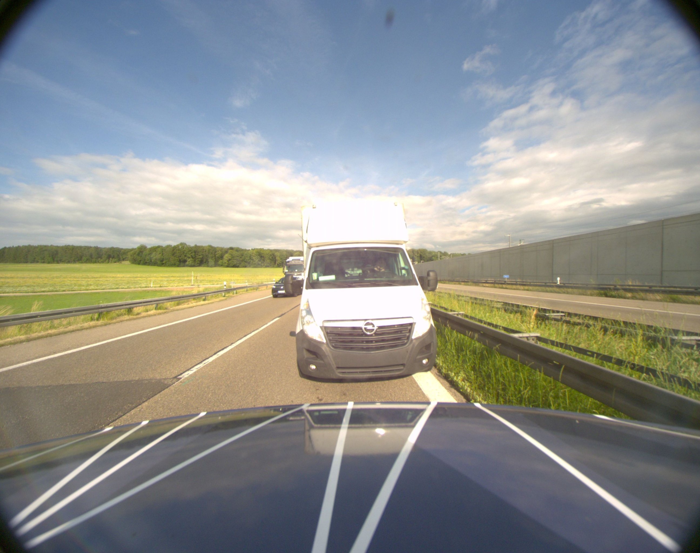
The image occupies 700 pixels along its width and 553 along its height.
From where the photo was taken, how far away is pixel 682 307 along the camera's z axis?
12471 mm

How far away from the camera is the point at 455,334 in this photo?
4.54 meters

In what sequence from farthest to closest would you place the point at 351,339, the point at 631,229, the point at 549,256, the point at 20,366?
the point at 549,256, the point at 631,229, the point at 20,366, the point at 351,339

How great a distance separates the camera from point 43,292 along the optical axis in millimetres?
41671

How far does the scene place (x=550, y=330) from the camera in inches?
195

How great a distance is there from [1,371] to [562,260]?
39.2m

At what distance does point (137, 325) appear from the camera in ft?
32.1

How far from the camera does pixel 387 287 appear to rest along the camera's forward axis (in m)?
3.61

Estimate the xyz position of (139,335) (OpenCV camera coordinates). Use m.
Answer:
(-6.91, 1.83, 8.02)

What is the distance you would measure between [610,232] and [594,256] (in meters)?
2.61

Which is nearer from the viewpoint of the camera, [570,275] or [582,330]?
[582,330]

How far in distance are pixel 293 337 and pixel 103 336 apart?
849 cm

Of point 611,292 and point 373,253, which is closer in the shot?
point 373,253

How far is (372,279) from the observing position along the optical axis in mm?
4985

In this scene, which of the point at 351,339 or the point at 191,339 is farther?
the point at 191,339

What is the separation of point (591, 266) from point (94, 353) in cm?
3602

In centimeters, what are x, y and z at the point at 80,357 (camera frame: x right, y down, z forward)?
(-635, 183, 577)

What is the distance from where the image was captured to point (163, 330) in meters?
8.67

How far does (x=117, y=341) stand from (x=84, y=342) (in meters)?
0.88

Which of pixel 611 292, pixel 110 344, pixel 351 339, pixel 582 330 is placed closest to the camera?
pixel 351 339

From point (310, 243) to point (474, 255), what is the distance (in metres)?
49.8

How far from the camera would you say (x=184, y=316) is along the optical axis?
38.5ft

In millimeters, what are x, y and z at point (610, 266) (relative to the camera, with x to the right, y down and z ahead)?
(24316, -1217, 23085)
